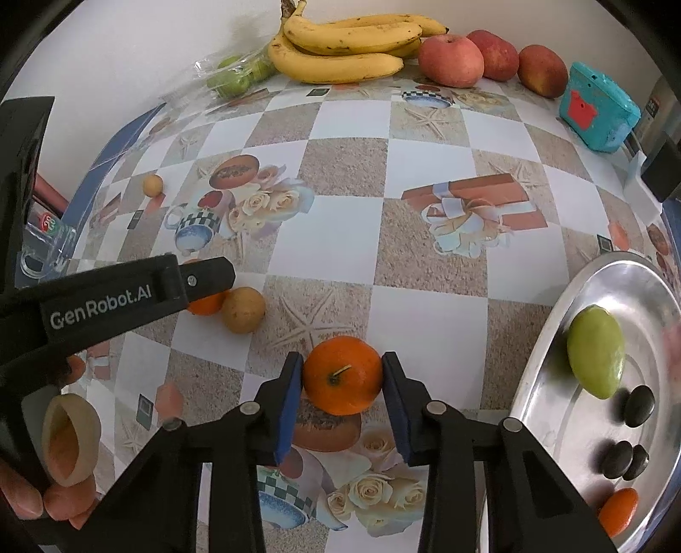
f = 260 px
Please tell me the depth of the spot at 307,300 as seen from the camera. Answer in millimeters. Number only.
146
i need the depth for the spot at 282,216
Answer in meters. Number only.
0.168
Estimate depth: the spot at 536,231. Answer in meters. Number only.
0.132
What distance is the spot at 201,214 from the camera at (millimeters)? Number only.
186
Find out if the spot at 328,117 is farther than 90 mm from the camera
yes
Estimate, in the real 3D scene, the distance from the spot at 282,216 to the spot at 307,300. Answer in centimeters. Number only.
6.3
